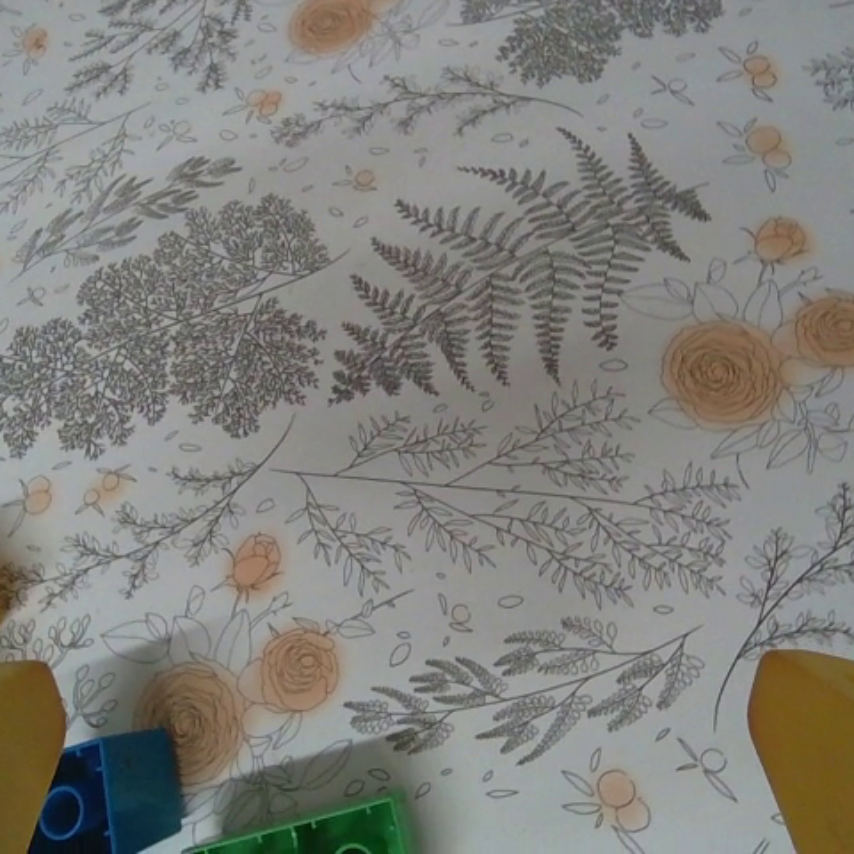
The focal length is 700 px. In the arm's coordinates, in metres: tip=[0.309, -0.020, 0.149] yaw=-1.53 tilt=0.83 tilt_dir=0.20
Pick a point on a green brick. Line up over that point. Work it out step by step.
Green brick: at (376, 826)
Where the gripper would land: (479, 694)
Error right in the picture ~ -0.030 m
Error up in the picture ~ -0.035 m
Picture right, in the arm's axes = (cos(yaw), sin(yaw)) = (cos(-1.53), sin(-1.53)) = (0.041, -0.999)
Picture up, in the arm's axes = (-sin(yaw), cos(yaw)) = (0.999, 0.041)
Move = error right * picture right + error up * picture up = -0.030 * (0.041, -0.999) + (-0.035) * (0.999, 0.041) = (-0.036, 0.029) m
Goal = tip + move = (0.309, -0.020) + (-0.036, 0.029) = (0.273, 0.009) m
Length of the move = sqrt((-0.036)**2 + 0.029**2) = 0.046 m
Already lined up (within 0.02 m)? 0.046 >= 0.02, so no
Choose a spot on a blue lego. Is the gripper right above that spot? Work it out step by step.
Blue lego: at (114, 792)
Where the gripper would land: (479, 694)
Error right in the picture ~ -0.097 m
Error up in the picture ~ -0.023 m
Picture right, in the arm's axes = (cos(yaw), sin(yaw)) = (cos(-1.53), sin(-1.53)) = (0.041, -0.999)
Picture up, in the arm's axes = (-sin(yaw), cos(yaw)) = (0.999, 0.041)
Move = error right * picture right + error up * picture up = -0.097 * (0.041, -0.999) + (-0.023) * (0.999, 0.041) = (-0.027, 0.096) m
Goal = tip + move = (0.309, -0.020) + (-0.027, 0.096) = (0.282, 0.076) m
Length of the move = sqrt((-0.027)**2 + 0.096**2) = 0.100 m
Lined up (within 0.02 m)? 0.100 >= 0.02, so no
